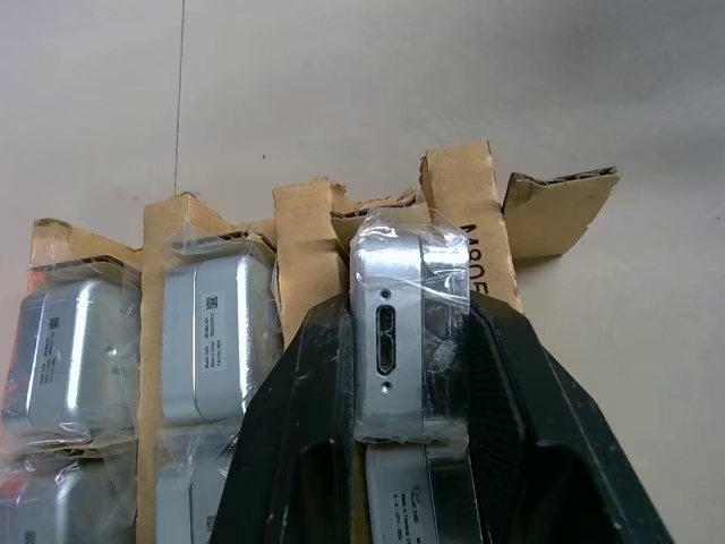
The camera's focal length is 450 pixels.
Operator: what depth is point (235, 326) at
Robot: 106 mm.
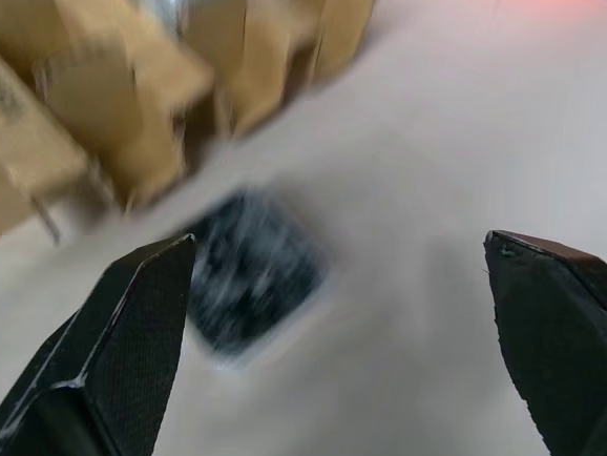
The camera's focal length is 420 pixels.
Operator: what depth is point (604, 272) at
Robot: 71 mm.
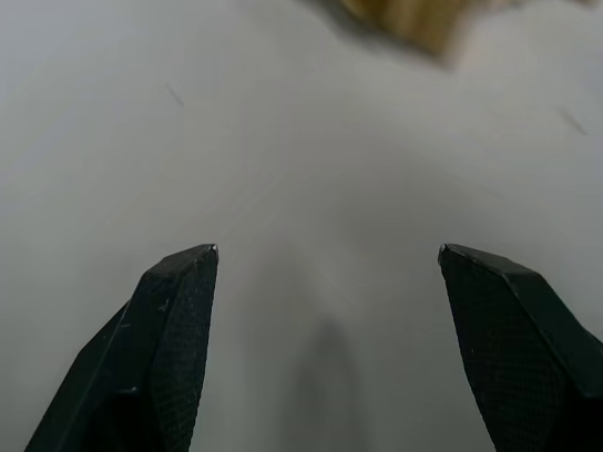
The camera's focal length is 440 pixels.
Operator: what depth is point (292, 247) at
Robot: 137 mm.
